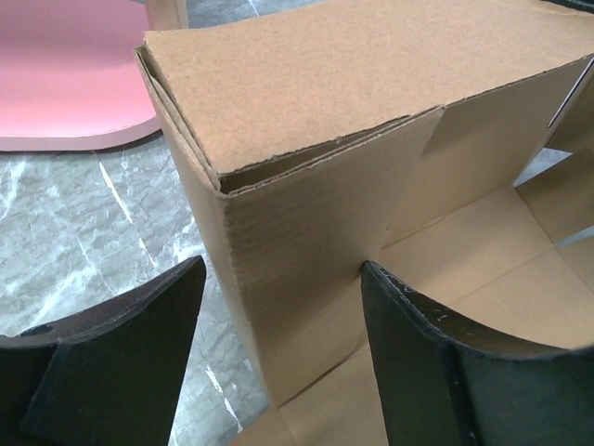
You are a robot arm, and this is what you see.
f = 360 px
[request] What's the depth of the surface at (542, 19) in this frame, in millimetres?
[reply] 119 millimetres
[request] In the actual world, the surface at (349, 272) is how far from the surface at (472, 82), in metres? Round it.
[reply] 0.08 metres
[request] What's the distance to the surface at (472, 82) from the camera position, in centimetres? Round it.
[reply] 10 centimetres
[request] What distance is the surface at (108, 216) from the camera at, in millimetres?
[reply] 264 millimetres
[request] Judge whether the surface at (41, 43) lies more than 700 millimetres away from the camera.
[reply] No
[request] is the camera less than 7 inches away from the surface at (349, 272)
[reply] Yes
